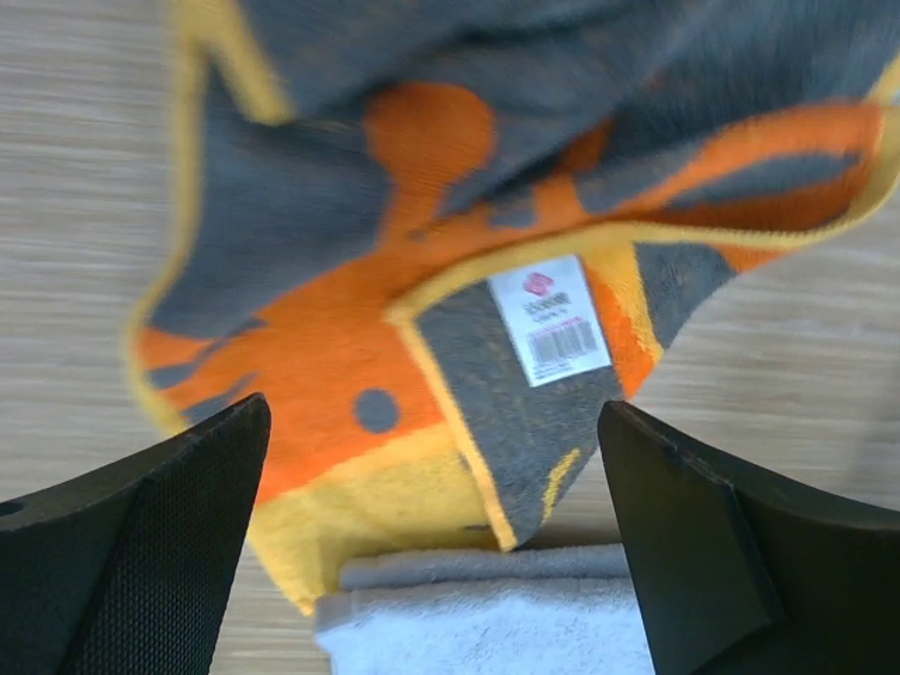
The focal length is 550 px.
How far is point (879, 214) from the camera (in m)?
0.186
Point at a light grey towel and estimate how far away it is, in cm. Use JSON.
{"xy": [523, 618], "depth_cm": 23.9}
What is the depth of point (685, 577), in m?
0.098
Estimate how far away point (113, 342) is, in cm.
19.7
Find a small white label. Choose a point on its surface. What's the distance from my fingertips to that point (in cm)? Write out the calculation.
Where the fingertips would meet: pixel (438, 408), depth ≈ 14.9 cm
Small white label: pixel (544, 303), depth ≈ 19.3 cm
Ahead = object depth - fingertip depth = 19.3 - 14.9 = 4.4 cm
Right of the fingertips ≈ 3.6 cm
Down from the fingertips ≈ -3.1 cm
Distance = √(ahead² + right² + down²) = √(4.4² + 3.6² + (-3.1)²) = 6.5 cm
